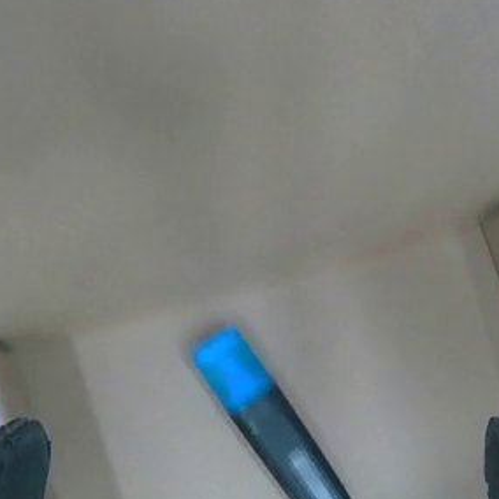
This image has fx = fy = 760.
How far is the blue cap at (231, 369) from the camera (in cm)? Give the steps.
Actual span ≈ 3.6 cm
Edge pixels: (210, 338), (254, 401)
Span in the image = √((254 - 210)² + (401 - 338)²) = 77 px
Distance from the camera = focal length · actual span / span in the image = 760 · 3.6 / 77 = 35.5 cm
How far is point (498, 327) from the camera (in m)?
0.40
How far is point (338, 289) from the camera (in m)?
0.39
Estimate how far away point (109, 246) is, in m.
0.28
